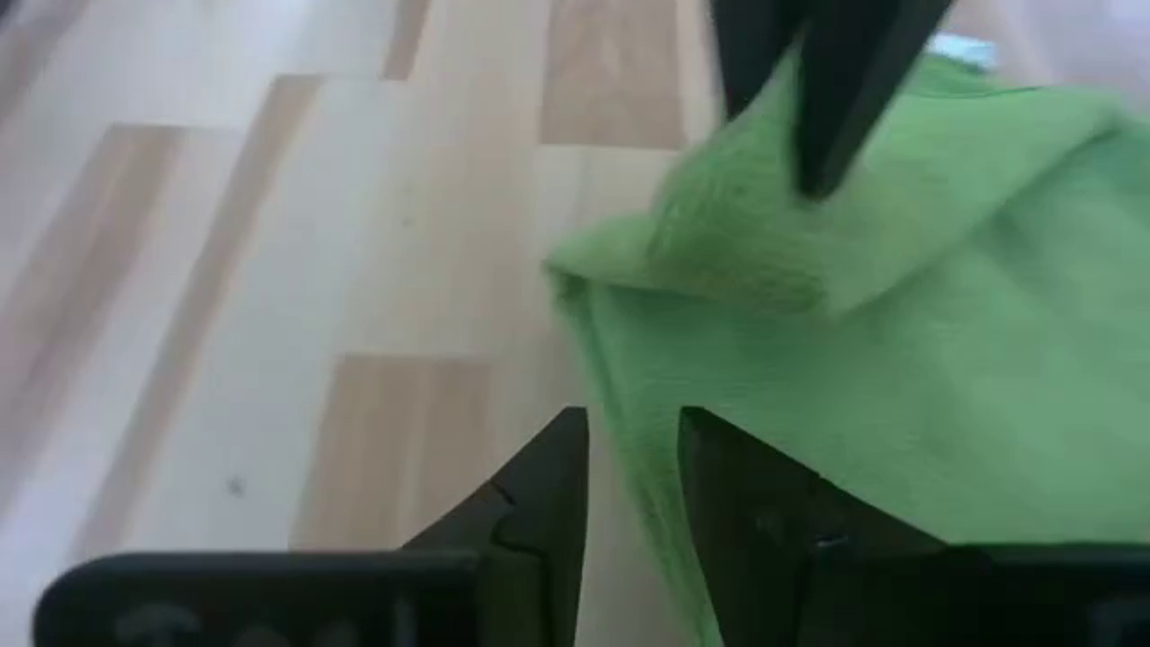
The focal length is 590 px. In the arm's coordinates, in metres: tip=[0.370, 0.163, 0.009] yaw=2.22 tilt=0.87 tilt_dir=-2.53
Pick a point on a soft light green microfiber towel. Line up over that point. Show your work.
Soft light green microfiber towel: pixel (904, 322)
Going straight down, the gripper lands at: (620, 460)
Gap right in the picture ≈ 0.072 m
Gap up in the picture ≈ 0.036 m
Picture right, in the arm's axes = (cos(yaw), sin(yaw)) = (cos(2.22), sin(2.22)) = (-0.605, 0.797)
Picture up, in the arm's axes = (-sin(yaw), cos(yaw)) = (-0.797, -0.605)
Move = gap right · picture right + gap up · picture up = 0.072 · (-0.605, 0.797) + 0.036 · (-0.797, -0.605) = (-0.072, 0.036) m
New position = tip + move = (0.370, 0.163) + (-0.072, 0.036) = (0.298, 0.199) m
Length of the move = √((-0.072)² + 0.036²) = 0.080 m
Lined up to begin with (within 0.02 m)? 0.080 ≥ 0.02, so no
